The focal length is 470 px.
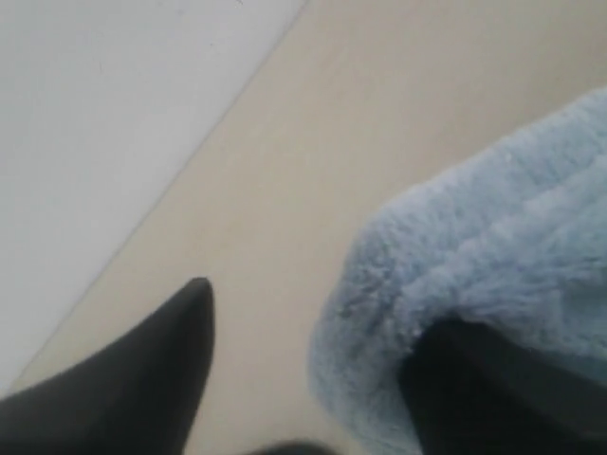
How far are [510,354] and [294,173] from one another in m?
0.254

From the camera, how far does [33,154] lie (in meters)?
0.357

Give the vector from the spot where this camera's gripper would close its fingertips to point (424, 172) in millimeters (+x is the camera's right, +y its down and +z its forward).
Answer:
(66, -50, 138)

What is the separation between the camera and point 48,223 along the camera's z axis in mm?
413

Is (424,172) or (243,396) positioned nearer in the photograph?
(424,172)

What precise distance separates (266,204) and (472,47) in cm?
16.7

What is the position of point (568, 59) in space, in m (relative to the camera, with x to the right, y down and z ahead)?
(0.124, -0.069, 0.220)

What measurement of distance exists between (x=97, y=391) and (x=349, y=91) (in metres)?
0.269

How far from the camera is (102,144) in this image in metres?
0.377

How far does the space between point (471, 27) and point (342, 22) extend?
0.323ft

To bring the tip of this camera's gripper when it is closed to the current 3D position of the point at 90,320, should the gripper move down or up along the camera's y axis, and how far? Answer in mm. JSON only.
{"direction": "down", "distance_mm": 84}

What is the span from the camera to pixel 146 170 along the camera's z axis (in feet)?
1.368

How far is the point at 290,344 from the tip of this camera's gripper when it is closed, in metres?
0.184

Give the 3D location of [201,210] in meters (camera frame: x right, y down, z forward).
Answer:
(-0.084, 0.004, 0.390)

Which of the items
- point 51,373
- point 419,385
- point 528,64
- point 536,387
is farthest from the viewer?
point 51,373

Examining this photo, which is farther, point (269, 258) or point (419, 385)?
point (269, 258)

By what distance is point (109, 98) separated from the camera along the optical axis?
35.1 cm

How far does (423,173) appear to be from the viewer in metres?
0.258

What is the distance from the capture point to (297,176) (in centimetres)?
32.3

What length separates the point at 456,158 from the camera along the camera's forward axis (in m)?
0.247

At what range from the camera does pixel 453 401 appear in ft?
0.252

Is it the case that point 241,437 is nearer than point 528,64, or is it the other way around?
point 528,64

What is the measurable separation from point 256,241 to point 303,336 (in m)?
0.080

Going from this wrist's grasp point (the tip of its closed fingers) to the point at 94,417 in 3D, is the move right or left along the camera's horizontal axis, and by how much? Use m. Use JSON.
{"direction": "left", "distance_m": 0.027}

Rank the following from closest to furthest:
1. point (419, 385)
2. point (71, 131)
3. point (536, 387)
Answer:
point (536, 387)
point (419, 385)
point (71, 131)

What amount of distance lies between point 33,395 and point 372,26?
0.293 metres

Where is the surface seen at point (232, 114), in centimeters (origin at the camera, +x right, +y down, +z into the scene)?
(-5.8, -7.7, 39.0)
